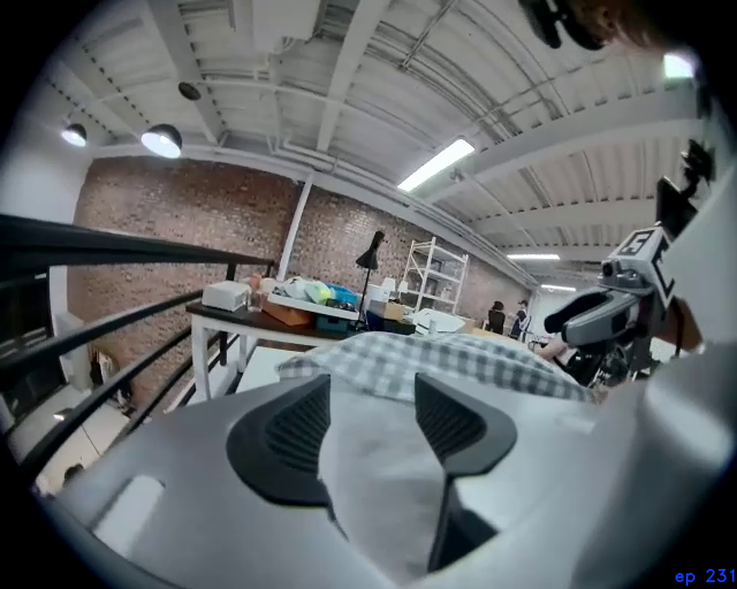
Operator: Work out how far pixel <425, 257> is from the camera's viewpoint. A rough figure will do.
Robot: 3.5 meters
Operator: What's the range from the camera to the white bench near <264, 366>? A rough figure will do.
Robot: 0.3 meters
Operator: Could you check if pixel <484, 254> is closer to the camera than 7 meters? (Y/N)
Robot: Y
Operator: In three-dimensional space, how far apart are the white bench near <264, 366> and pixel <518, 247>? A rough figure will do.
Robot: 5.7 meters
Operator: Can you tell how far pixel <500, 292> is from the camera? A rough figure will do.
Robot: 4.7 meters
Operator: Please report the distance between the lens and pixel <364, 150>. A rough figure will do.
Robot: 2.2 meters
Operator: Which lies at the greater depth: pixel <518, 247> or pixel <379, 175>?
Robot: pixel <518, 247>
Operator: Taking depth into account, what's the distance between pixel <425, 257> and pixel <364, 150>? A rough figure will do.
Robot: 2.3 meters
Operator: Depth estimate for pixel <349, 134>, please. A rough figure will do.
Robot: 1.9 meters
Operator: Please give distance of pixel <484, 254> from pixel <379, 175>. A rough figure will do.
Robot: 3.3 meters
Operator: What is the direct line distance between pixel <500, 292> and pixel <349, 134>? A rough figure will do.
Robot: 5.6 meters
